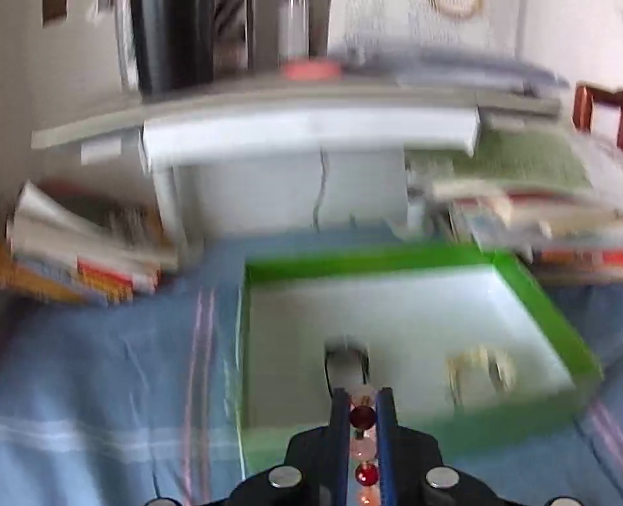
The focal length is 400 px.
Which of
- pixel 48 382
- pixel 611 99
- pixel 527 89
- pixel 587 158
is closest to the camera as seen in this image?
pixel 527 89

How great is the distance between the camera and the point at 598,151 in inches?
16.08

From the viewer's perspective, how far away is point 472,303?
419mm

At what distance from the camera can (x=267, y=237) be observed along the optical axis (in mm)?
608

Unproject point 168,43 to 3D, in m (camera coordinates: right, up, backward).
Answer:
(-0.116, 0.167, -0.274)

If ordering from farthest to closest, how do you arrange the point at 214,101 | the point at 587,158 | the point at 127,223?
the point at 127,223 → the point at 587,158 → the point at 214,101

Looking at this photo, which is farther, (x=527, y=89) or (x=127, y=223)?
(x=127, y=223)

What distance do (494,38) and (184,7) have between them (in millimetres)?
357

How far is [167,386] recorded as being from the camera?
347mm

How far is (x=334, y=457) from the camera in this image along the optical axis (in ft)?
0.262

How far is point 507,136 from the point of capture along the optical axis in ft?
1.396

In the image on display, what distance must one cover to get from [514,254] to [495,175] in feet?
0.344

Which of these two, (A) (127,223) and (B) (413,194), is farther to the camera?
(A) (127,223)

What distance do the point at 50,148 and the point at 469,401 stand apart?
399 millimetres

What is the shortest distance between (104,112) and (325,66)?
0.611 feet

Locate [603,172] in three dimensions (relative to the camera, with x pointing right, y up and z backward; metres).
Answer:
(0.322, 0.101, -0.359)

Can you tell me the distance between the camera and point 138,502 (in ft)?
0.805

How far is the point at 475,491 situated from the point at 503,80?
33.8cm

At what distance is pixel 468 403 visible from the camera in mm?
303

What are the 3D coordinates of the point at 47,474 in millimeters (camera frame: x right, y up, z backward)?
(-240, -181, -256)

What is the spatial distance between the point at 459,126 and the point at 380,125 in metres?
0.061

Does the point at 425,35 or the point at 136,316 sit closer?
the point at 425,35

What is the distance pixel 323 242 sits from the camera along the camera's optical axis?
59.2 cm
